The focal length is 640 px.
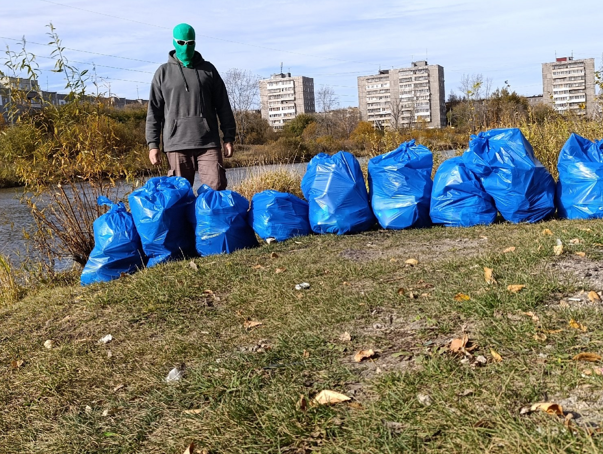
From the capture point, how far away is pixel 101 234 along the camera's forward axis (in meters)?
5.14

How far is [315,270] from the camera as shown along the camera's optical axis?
4228 millimetres

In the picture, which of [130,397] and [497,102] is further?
[497,102]

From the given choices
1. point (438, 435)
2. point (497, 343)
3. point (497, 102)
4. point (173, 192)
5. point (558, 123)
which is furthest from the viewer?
point (497, 102)

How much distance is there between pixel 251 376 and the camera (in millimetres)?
2598

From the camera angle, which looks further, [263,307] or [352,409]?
[263,307]

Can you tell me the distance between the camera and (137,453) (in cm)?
218

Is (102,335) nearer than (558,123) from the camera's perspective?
Yes

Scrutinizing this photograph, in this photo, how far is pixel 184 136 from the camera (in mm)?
5766

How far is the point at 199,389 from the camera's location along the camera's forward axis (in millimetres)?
2580

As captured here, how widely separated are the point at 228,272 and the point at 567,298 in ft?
7.27

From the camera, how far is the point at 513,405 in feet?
6.74

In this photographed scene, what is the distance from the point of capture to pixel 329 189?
5.64 m

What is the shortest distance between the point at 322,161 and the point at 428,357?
11.4 feet

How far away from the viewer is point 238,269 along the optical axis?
4.48 meters

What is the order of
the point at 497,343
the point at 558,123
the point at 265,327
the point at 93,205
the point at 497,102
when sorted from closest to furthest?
the point at 497,343 < the point at 265,327 < the point at 93,205 < the point at 558,123 < the point at 497,102

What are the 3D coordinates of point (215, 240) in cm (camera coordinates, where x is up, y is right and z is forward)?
(-11, -71, 525)

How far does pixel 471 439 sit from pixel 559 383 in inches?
17.6

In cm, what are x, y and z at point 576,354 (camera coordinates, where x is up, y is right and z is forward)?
(-45, 98, 233)

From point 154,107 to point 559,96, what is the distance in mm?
53822

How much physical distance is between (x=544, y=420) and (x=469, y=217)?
368 cm

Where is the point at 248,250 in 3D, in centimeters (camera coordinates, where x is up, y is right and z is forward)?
(-19, -43, 515)

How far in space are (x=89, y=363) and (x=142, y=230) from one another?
211 centimetres
